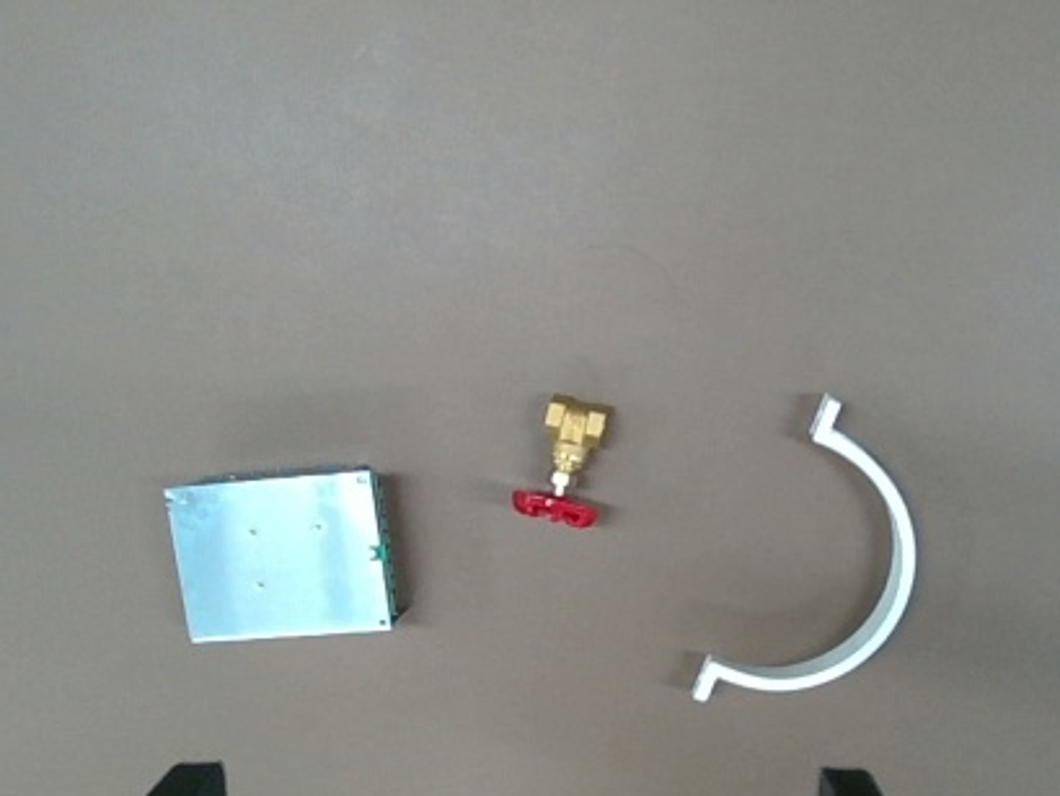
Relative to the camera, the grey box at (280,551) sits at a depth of 60.3 cm.
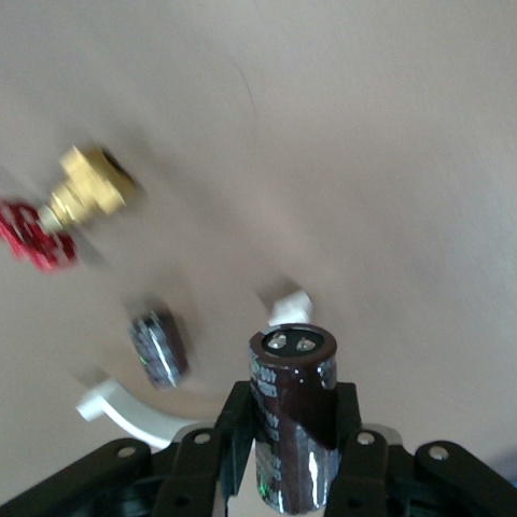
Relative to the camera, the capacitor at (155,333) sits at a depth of 28.5 cm.
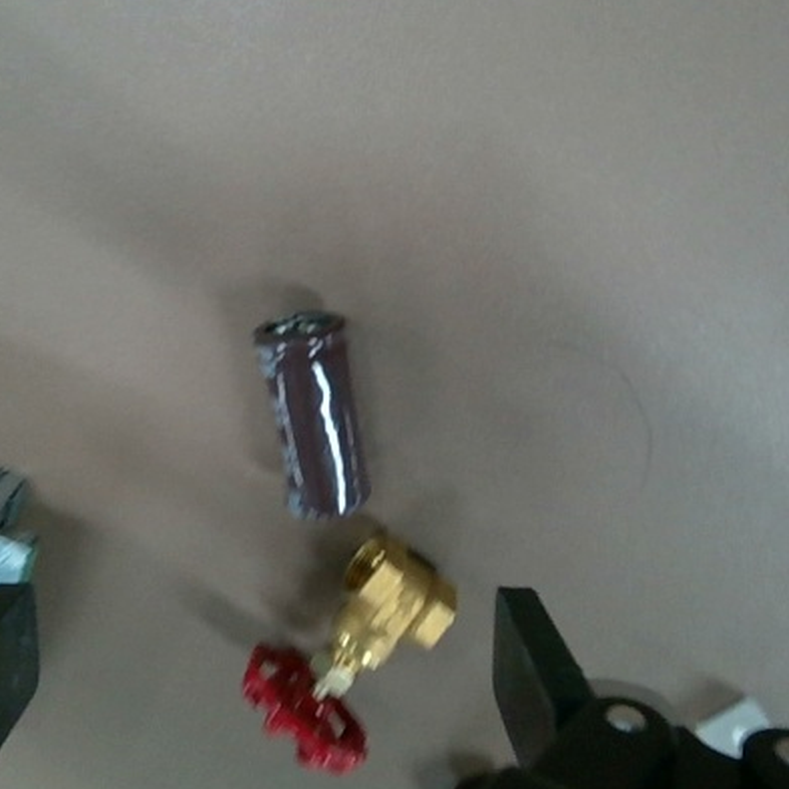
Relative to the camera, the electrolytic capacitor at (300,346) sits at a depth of 23.5 cm.
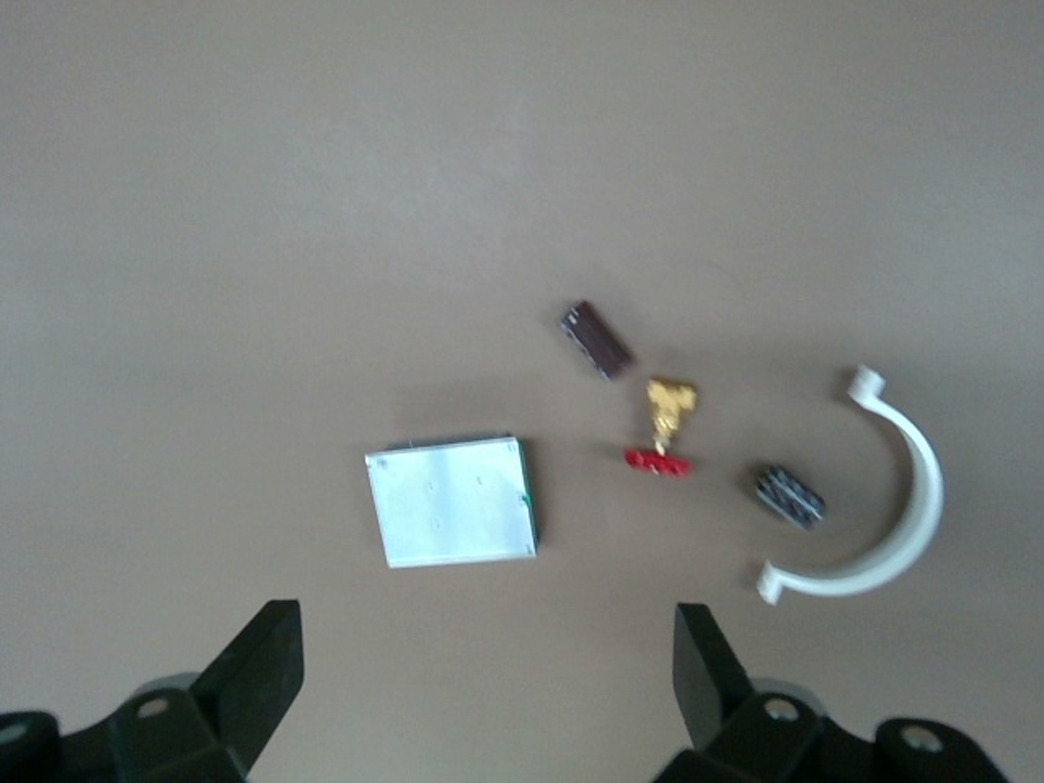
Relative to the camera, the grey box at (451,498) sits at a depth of 51.6 cm.
